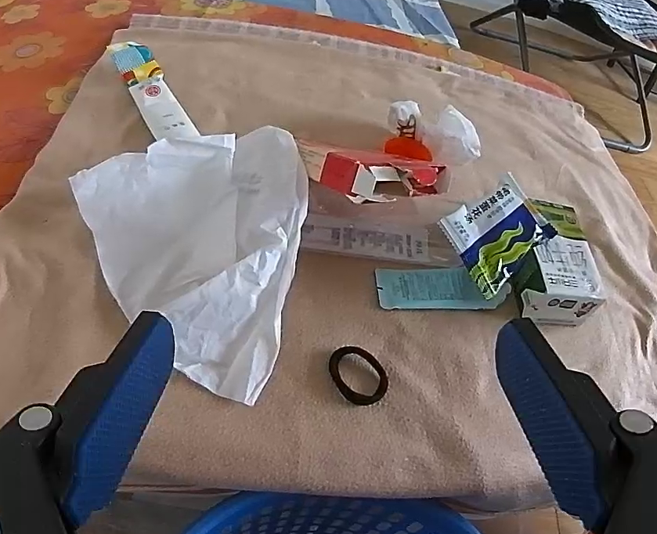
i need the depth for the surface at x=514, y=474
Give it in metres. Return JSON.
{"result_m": 0.288}
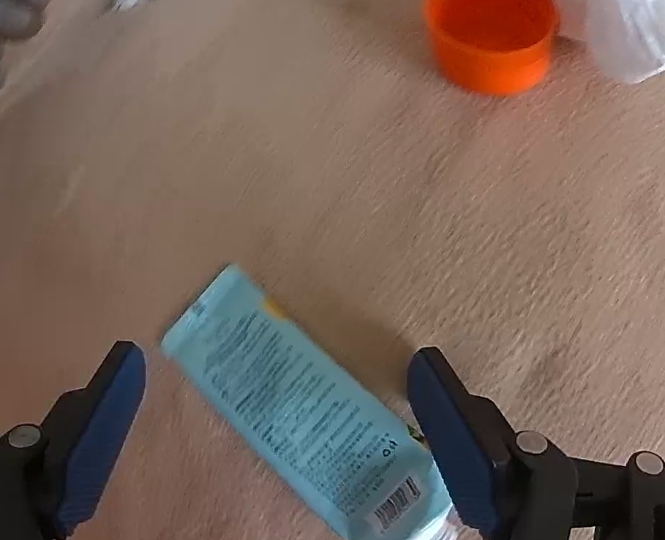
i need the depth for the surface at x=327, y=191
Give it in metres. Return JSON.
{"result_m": 0.151}
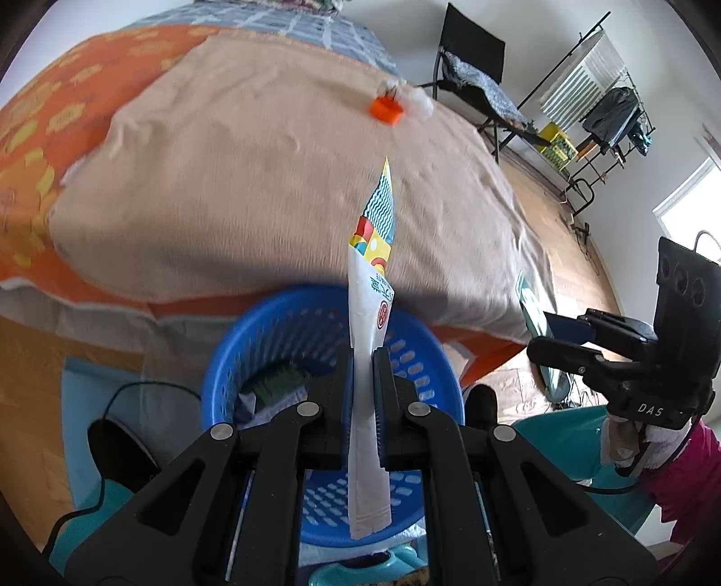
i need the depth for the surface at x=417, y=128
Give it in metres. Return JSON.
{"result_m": 0.399}
